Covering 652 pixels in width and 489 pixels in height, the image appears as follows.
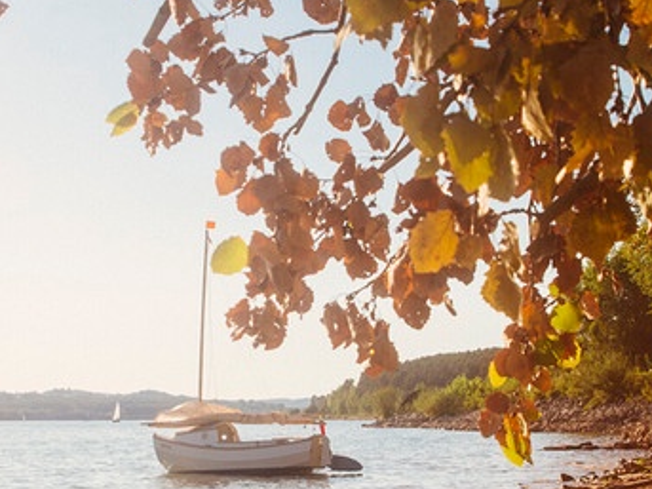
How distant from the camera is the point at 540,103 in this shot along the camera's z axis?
3.94 ft

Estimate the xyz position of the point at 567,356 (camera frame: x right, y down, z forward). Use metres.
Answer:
(0.49, 0.23, 2.30)

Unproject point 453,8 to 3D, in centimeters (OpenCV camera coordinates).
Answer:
(14, -26, 126)

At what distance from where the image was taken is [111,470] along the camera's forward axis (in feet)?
151

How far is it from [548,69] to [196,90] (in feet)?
4.61

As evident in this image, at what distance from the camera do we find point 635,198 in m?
2.23

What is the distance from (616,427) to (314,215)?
47107 millimetres

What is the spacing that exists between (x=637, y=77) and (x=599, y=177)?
274mm

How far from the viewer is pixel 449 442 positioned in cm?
6444

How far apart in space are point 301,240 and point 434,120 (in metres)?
1.10

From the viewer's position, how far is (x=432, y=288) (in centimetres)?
205

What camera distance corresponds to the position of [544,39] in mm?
1397

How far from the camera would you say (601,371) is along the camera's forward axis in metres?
52.4

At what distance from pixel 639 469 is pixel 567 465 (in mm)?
9931

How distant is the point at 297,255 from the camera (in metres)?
2.31

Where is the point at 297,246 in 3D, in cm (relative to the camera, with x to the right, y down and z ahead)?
(-6, 1, 231)

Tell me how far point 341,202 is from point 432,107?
1.34 metres

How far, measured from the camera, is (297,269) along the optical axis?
91.3 inches
